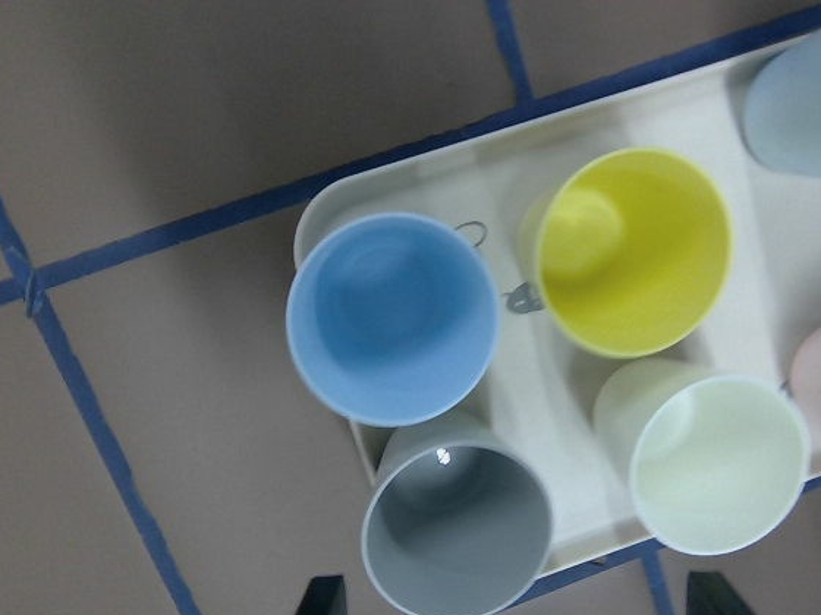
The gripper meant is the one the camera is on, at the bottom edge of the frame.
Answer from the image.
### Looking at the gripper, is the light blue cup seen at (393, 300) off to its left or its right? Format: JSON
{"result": "left"}

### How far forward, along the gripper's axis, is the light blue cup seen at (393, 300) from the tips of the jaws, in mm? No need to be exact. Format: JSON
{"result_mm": 164}

